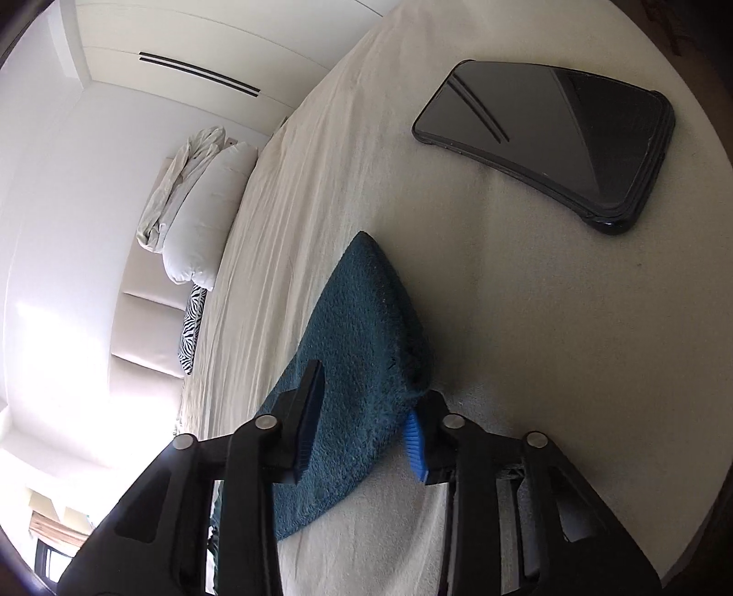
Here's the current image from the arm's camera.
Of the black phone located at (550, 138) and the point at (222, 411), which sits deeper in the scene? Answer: The point at (222, 411).
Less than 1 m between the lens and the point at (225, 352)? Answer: Yes.
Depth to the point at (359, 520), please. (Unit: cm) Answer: 11.8 cm.
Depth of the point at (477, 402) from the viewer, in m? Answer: 0.095 m.
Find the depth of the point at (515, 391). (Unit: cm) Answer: 8.4 cm.
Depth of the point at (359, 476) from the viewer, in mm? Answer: 122 mm.
